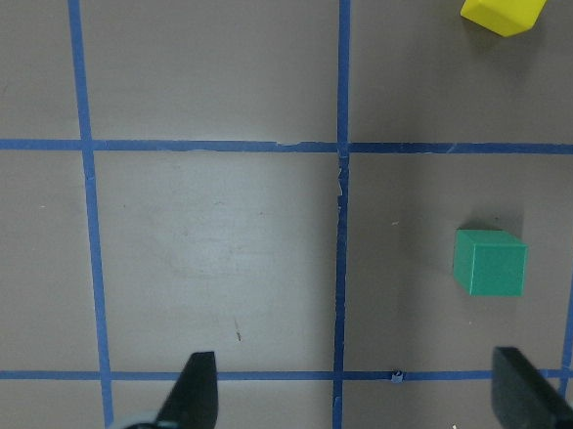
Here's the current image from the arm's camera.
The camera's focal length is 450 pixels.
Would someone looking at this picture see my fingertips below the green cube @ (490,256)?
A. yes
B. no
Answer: A. yes
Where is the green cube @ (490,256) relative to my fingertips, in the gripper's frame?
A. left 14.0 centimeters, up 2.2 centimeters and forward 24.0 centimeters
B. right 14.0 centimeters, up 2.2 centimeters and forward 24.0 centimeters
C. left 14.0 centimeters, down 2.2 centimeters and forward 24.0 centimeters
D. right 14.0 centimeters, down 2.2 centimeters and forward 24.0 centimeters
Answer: D. right 14.0 centimeters, down 2.2 centimeters and forward 24.0 centimeters
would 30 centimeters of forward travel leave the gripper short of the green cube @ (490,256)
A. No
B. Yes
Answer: A. No
